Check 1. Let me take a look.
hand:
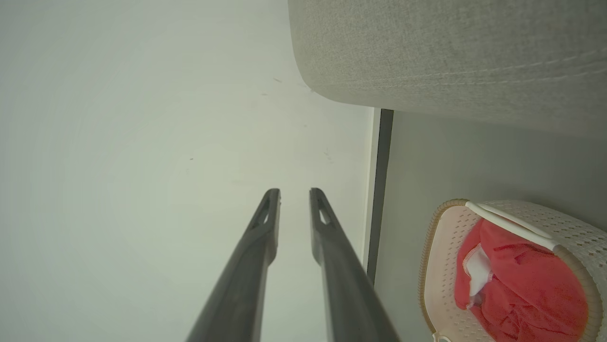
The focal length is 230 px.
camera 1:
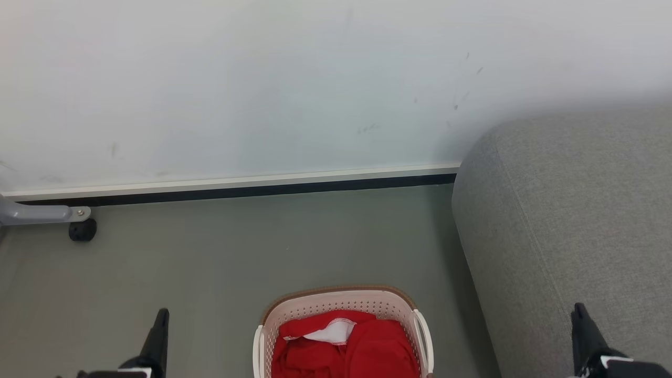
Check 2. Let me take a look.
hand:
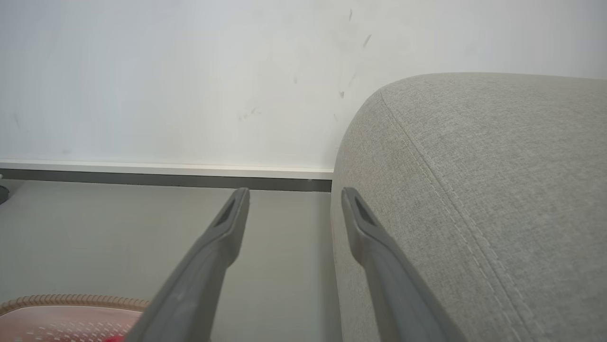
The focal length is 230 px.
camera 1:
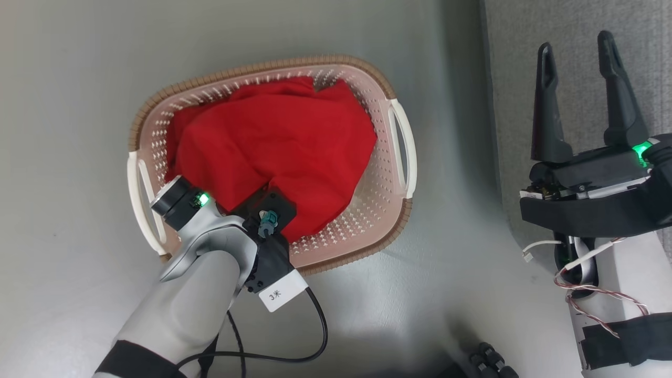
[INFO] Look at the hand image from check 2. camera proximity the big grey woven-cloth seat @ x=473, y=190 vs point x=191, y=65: big grey woven-cloth seat @ x=473, y=190
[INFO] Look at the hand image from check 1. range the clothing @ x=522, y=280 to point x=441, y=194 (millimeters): 297
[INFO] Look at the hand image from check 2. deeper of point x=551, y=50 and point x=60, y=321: point x=551, y=50
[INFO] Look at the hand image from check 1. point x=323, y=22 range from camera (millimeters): 250
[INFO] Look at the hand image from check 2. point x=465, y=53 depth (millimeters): 380
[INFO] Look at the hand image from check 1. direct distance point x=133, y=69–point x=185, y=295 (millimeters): 700
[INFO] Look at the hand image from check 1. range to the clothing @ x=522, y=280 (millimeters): 297
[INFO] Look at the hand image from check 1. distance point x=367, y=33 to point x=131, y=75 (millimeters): 569
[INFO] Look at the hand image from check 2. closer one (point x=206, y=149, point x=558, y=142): point x=558, y=142
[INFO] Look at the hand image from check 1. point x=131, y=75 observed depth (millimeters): 511
